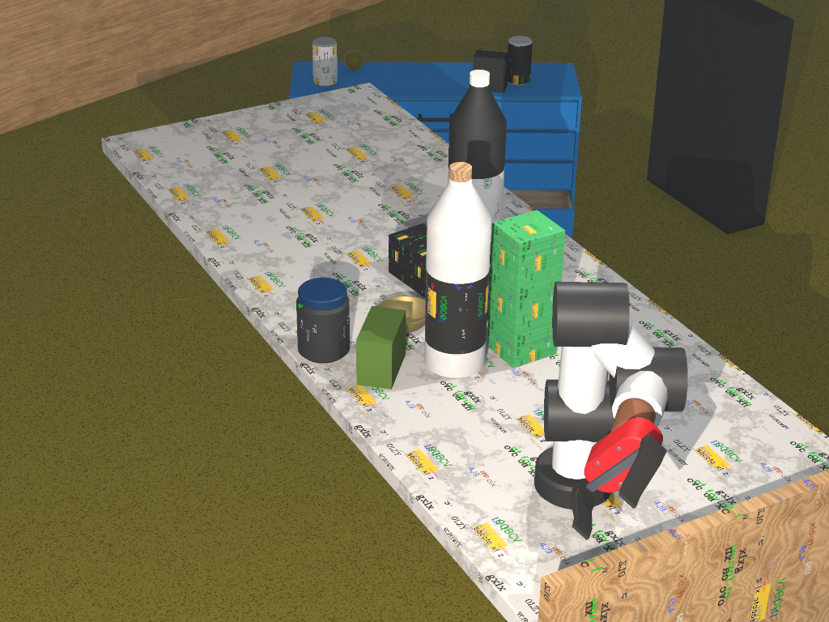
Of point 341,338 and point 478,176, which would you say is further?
point 478,176

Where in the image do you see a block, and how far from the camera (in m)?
(380, 347), 2.159 m

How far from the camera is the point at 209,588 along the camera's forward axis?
10.628 feet

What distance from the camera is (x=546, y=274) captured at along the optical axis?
7.176 ft

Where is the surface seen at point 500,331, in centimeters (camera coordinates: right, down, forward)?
(12.4, 3.0, 224.3)

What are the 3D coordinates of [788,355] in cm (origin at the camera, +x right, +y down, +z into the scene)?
(96.1, 11.3, 401.9)

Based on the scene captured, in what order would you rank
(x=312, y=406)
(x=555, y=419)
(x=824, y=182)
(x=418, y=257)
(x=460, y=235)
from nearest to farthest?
1. (x=555, y=419)
2. (x=460, y=235)
3. (x=418, y=257)
4. (x=312, y=406)
5. (x=824, y=182)

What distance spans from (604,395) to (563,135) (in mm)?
2453

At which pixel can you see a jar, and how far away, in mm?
[323,320], 2201 mm

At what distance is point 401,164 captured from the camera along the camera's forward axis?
2.794 metres

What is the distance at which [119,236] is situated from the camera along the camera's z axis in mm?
4507

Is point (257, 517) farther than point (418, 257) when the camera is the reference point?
Yes

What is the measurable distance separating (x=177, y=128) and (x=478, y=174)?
753 mm

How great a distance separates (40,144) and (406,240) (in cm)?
289.4

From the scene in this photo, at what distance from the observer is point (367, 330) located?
2.181 meters

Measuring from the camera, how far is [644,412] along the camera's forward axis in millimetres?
1782

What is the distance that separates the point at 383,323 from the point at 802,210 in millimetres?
2797

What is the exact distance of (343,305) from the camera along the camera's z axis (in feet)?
7.259

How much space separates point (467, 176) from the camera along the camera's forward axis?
2.086 metres
